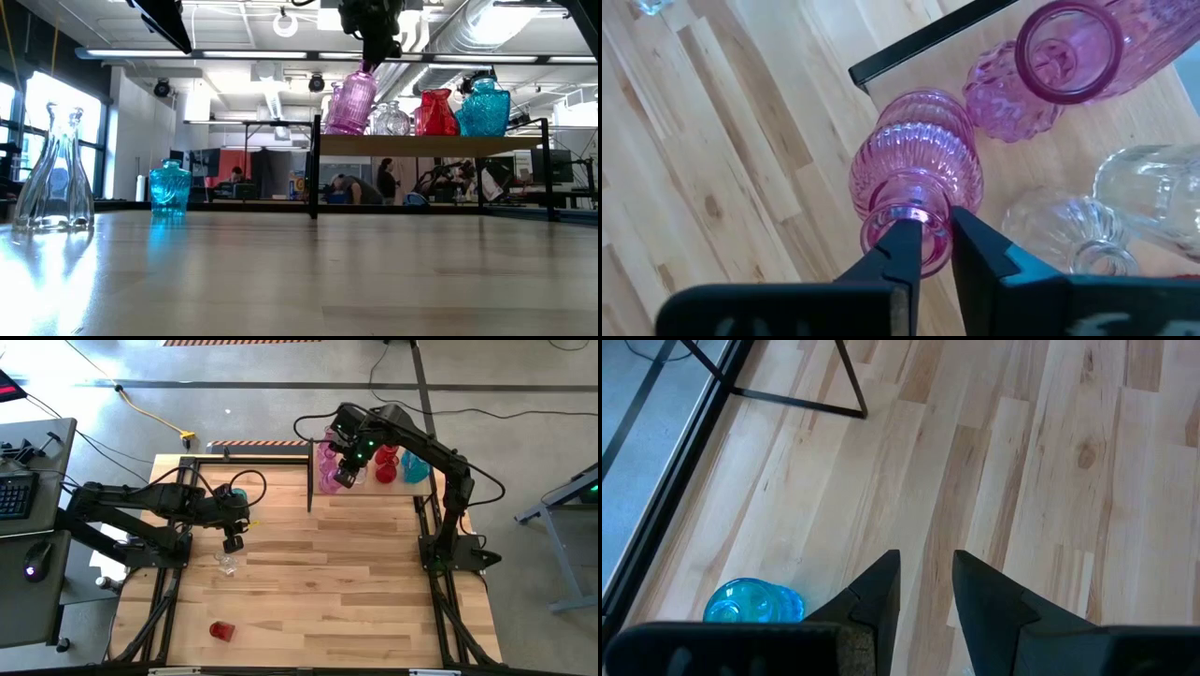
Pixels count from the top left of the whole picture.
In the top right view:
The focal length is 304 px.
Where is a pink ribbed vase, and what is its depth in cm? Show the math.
Position in the image: (918, 168)
Edges: (860, 147), (973, 211)
Size in the image = √((973 - 860)² + (211 - 147)²) = 130 px
Actual size ≈ 5.4 cm
Depth = focal length × actual size / size in the image = 304 × 5.4 / 130 = 12.6 cm
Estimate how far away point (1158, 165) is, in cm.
16.1
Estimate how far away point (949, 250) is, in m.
0.10
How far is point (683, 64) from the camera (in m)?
0.39
